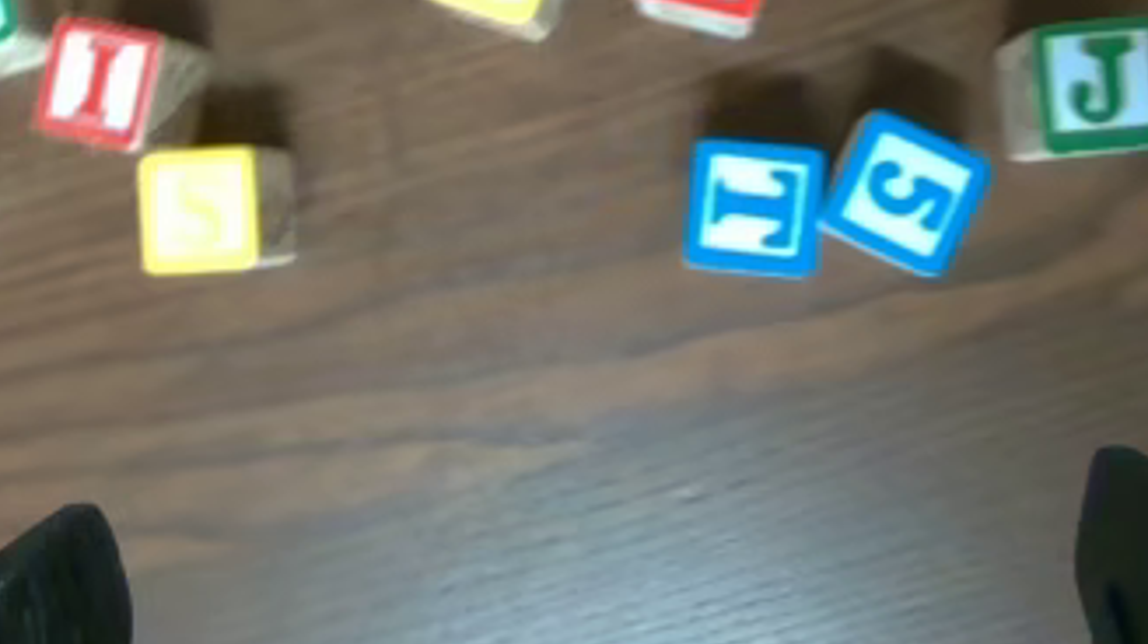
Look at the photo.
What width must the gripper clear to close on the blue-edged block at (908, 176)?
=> around 1.3 in
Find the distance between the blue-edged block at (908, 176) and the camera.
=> around 10.3 in
